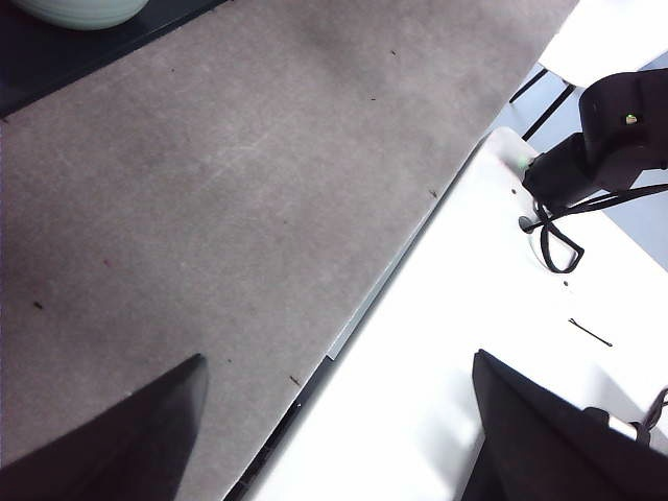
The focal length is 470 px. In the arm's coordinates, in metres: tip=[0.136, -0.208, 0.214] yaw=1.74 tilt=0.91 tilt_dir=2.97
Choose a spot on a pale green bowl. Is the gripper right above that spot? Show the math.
Pale green bowl: pixel (94, 18)
Where the gripper would land: (217, 441)
Error right in the picture: about -0.118 m
Error up in the picture: about 0.246 m
Picture right, in the arm's axes = (cos(yaw), sin(yaw)) = (cos(1.74), sin(1.74)) = (-0.168, 0.986)
Picture up, in the arm's axes = (-sin(yaw), cos(yaw)) = (-0.986, -0.168)
Move = error right * picture right + error up * picture up = -0.118 * (-0.168, 0.986) + 0.246 * (-0.986, -0.168) = (-0.223, -0.158) m
New position = tip + move = (0.136, -0.208) + (-0.223, -0.158) = (-0.087, -0.366) m
Length of the move = sqrt((-0.223)^2 + (-0.158)^2) = 0.273 m
Lined up (within 0.02 m)? 0.273 >= 0.02, so no
